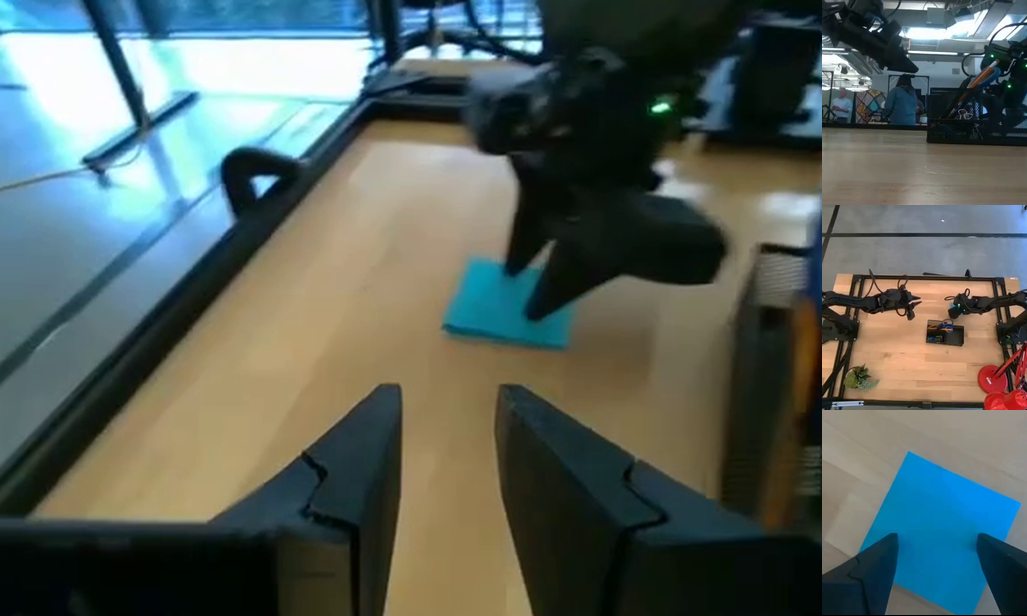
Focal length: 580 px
(1) The black frame rail at column 268, row 172 — left of the gripper or not? Return a boolean.
Solution: true
(2) Along the gripper's pointing direction, would the black frame rail at column 268, row 172 lie beyond a 70 cm advance? Return a boolean.
Solution: false
